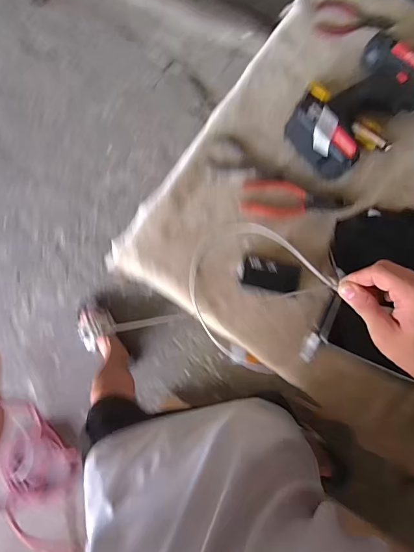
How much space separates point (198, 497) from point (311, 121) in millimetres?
444

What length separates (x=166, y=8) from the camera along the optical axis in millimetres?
1421

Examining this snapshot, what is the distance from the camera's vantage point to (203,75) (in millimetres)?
1367

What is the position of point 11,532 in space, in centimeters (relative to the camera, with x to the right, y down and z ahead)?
(-57.6, 75.5, 111.3)

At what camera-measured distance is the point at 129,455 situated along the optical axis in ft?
1.818

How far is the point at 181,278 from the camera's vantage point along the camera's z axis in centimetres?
52.0

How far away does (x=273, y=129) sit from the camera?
0.539 metres

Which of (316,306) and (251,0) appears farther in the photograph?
(251,0)

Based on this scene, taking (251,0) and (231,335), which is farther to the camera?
(251,0)

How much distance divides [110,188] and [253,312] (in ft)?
3.281

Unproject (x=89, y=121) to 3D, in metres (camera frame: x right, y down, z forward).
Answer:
(-0.435, -0.571, 1.387)

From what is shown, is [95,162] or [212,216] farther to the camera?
[95,162]

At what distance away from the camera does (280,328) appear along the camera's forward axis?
53.1 centimetres

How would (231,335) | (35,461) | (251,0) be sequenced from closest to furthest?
1. (231,335)
2. (35,461)
3. (251,0)

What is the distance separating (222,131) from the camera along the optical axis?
0.541 metres

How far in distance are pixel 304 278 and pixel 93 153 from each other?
110.3cm

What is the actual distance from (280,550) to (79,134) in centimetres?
143.9

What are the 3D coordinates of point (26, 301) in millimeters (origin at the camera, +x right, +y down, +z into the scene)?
(-634, 89, 1329)

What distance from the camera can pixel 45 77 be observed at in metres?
1.384

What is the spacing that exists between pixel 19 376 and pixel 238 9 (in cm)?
154.3

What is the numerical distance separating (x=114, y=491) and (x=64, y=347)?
897 millimetres

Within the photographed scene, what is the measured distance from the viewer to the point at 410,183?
0.541 meters

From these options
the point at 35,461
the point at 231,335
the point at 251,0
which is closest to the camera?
the point at 231,335
